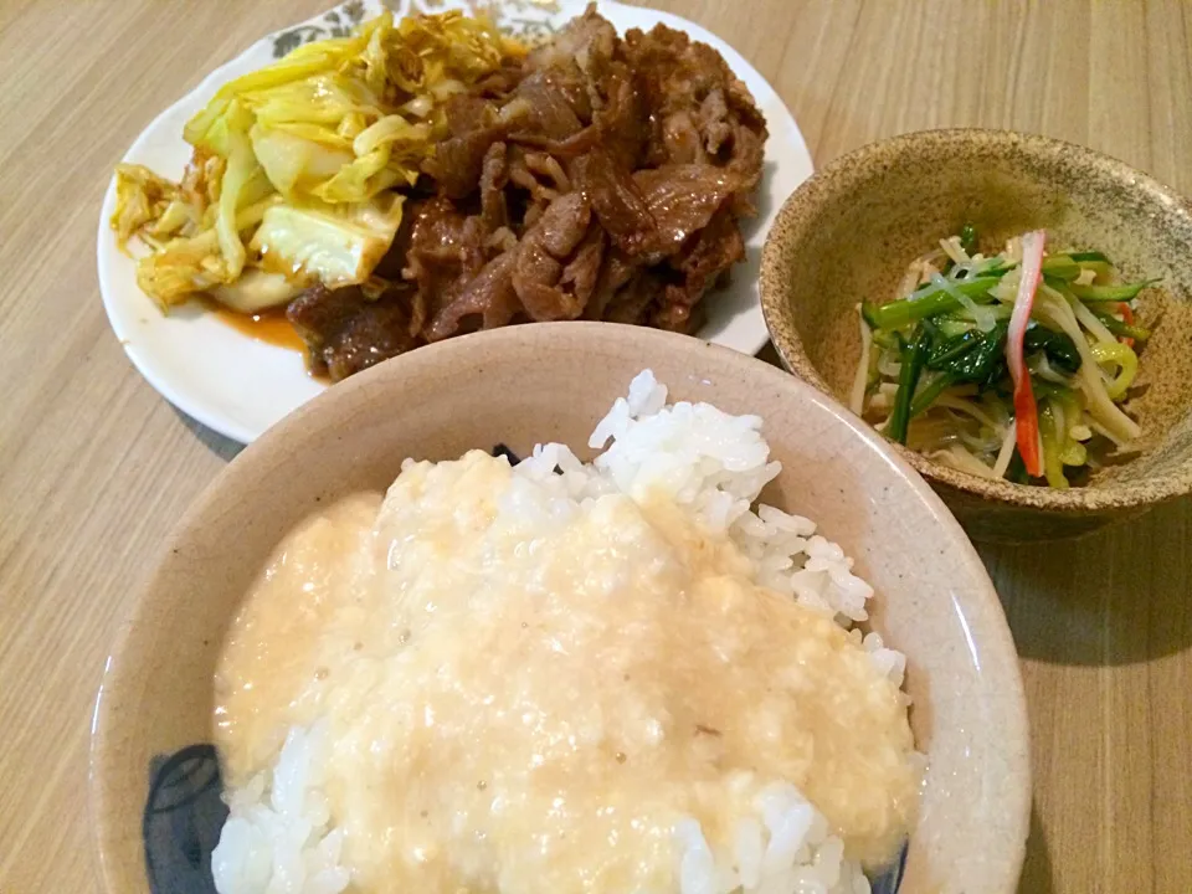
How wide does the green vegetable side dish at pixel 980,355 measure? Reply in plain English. Looks like 2.9 in.
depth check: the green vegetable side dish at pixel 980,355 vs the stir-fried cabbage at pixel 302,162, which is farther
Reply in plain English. The stir-fried cabbage is the farther one.
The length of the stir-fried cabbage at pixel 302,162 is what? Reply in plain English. Probably 5.5 in.
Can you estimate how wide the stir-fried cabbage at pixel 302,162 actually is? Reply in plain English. Around 2.9 in, I'd say.
